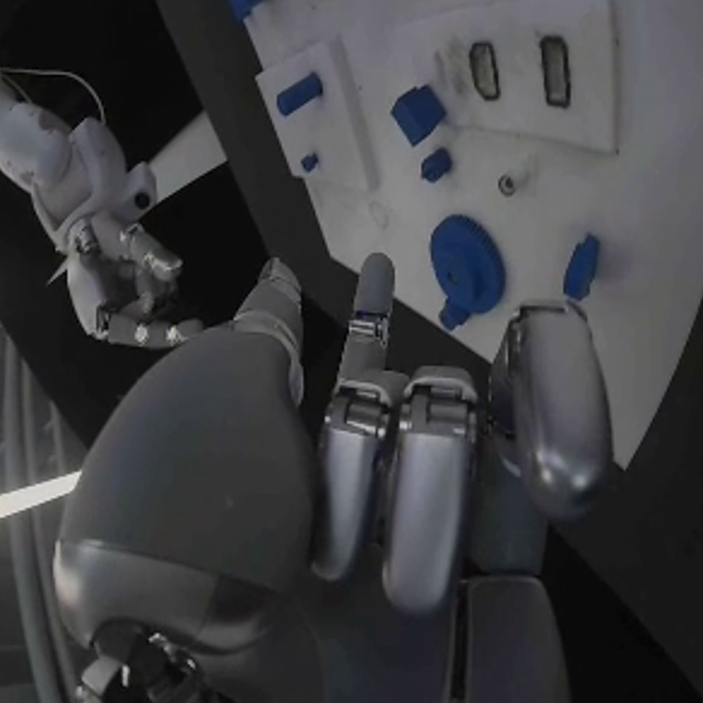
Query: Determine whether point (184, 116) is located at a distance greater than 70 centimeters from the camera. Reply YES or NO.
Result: YES.
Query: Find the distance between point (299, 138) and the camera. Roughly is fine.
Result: It's 31 centimeters away.
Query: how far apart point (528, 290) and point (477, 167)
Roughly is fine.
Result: 7 centimeters or so.
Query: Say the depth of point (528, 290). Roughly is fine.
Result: I'd say 20 centimeters.
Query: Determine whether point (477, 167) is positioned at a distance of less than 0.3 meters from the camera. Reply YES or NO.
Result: YES.
